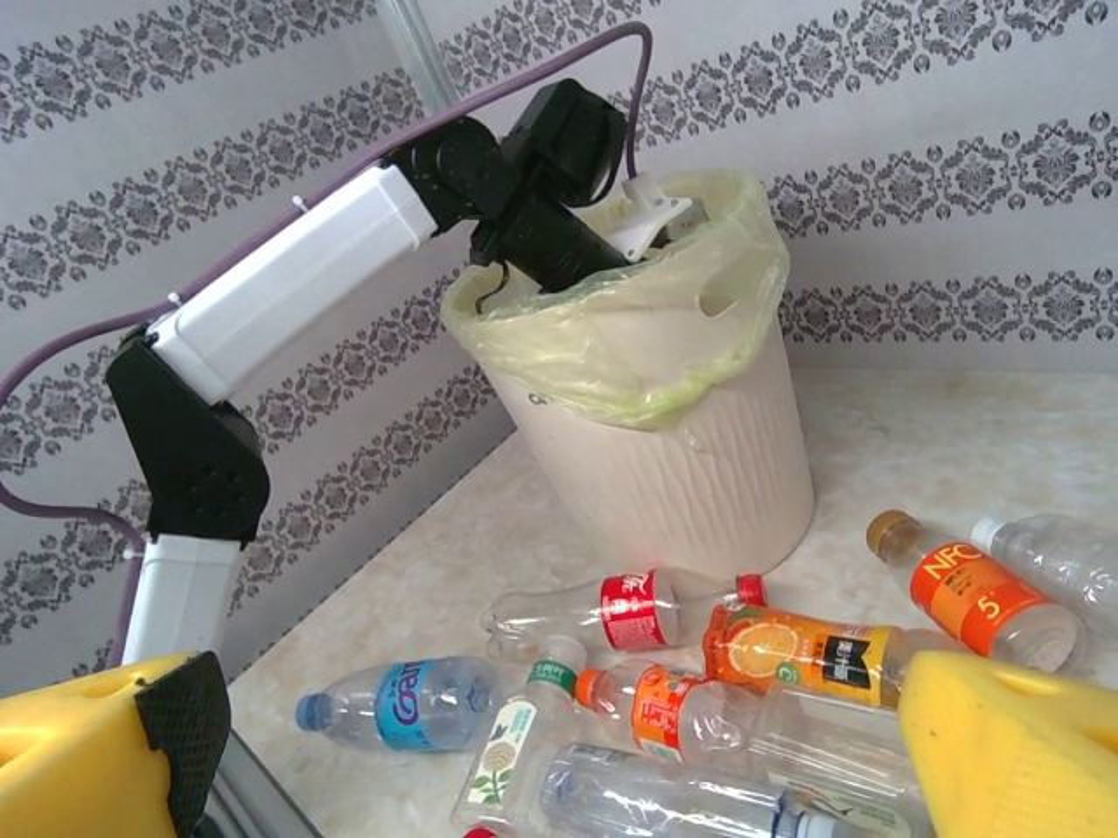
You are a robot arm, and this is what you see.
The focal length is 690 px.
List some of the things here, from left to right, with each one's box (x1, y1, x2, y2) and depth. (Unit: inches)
1. clear plastic bottle: [295, 656, 500, 751], 20.9 in
2. plastic bottle blue label: [374, 660, 435, 751], 21.2 in
3. white trash can: [444, 171, 814, 578], 18.8 in
4. clear plastic bottle: [452, 635, 587, 838], 17.4 in
5. clear plastic bottle: [480, 567, 765, 662], 21.3 in
6. clear plastic bottle: [540, 744, 873, 838], 17.0 in
7. clear plastic bottle: [576, 660, 931, 836], 16.1 in
8. plastic bottle red label: [601, 571, 666, 651], 21.2 in
9. plastic bottle orange label: [631, 665, 707, 761], 18.2 in
10. orange juice bottle: [704, 606, 959, 709], 18.2 in
11. clear plastic bottle: [866, 510, 1083, 672], 16.7 in
12. plastic bottle orange label: [910, 543, 1052, 656], 17.1 in
13. clear plastic bottle: [971, 513, 1118, 637], 16.4 in

